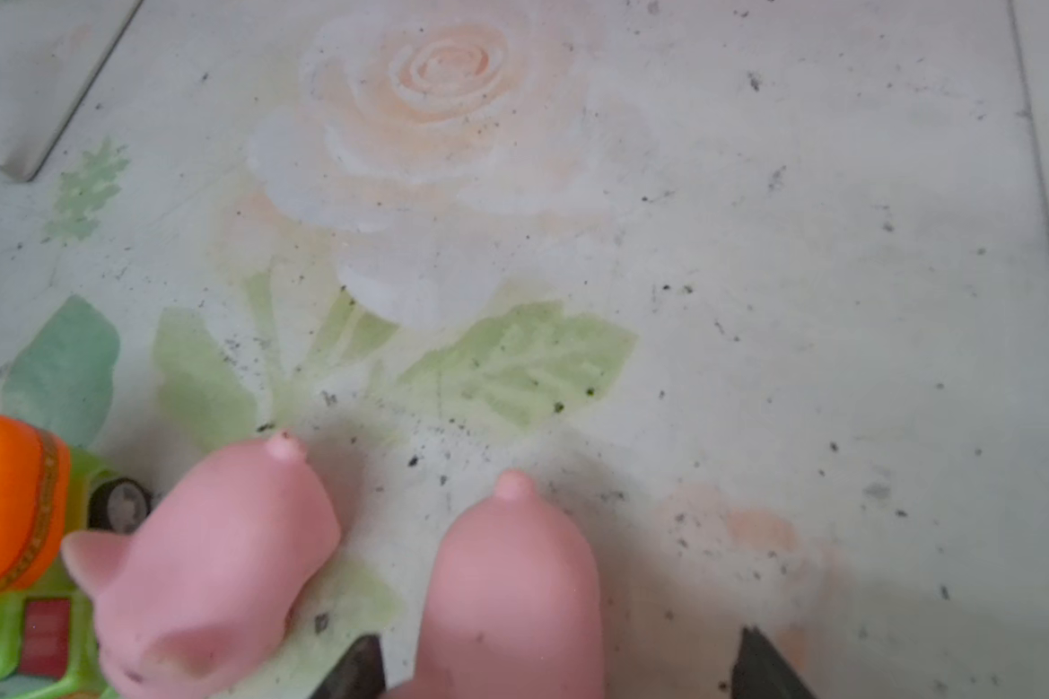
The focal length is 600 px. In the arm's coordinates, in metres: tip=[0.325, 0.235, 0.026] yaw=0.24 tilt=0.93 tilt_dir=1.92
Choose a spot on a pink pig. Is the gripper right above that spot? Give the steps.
Pink pig: pixel (194, 585)
Where the gripper would land: (551, 668)
Error right in the picture ≈ -0.060 m
Error up in the picture ≈ 0.013 m
Picture right, in the arm's axes = (cos(yaw), sin(yaw)) = (cos(0.24), sin(0.24)) = (0.971, 0.238)
Picture up, in the arm's axes = (-sin(yaw), cos(yaw)) = (-0.238, 0.971)
Move = error right · picture right + error up · picture up = -0.060 · (0.971, 0.238) + 0.013 · (-0.238, 0.971) = (-0.061, -0.002) m
Target = tip + move = (0.325, 0.235) + (-0.061, -0.002) = (0.264, 0.233) m
Length of the move = √((-0.061)² + (-0.002)²) = 0.061 m
Lined up (within 0.02 m)? 0.061 ≥ 0.02, so no
